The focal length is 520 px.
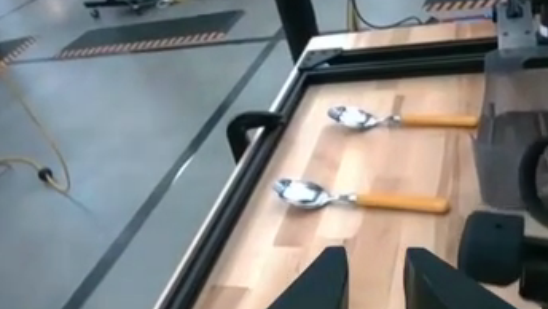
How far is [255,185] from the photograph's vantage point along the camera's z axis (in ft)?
2.040

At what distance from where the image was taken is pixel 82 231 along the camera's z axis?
7.116ft

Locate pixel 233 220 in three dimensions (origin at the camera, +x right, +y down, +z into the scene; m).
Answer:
(-0.043, 0.073, 0.574)

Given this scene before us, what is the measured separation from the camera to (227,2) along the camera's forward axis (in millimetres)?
4154

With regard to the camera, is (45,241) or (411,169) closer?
(411,169)

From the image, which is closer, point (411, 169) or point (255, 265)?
point (255, 265)

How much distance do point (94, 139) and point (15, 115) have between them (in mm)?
836

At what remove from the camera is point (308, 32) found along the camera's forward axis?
210.1 centimetres

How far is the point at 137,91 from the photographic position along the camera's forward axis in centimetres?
318.2

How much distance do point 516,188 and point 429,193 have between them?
3.81 inches

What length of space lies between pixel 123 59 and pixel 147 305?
2341 millimetres

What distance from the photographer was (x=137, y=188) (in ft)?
7.652

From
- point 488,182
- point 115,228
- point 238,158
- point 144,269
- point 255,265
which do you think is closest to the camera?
point 488,182

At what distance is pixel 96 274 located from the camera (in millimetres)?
1925

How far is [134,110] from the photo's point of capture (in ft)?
9.812

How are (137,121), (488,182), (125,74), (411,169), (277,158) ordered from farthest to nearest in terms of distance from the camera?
(125,74) → (137,121) → (277,158) → (411,169) → (488,182)

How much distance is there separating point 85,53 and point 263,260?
3781mm

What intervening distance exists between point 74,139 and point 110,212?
831mm

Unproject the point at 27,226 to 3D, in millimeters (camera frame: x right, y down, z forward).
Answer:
(-1046, 314, 2309)

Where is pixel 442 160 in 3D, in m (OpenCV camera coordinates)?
(0.190, 0.006, 0.567)

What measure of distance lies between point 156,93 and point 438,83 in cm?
258.7

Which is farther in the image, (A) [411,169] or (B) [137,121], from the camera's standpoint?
(B) [137,121]

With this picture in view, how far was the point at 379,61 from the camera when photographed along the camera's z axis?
78.0 centimetres
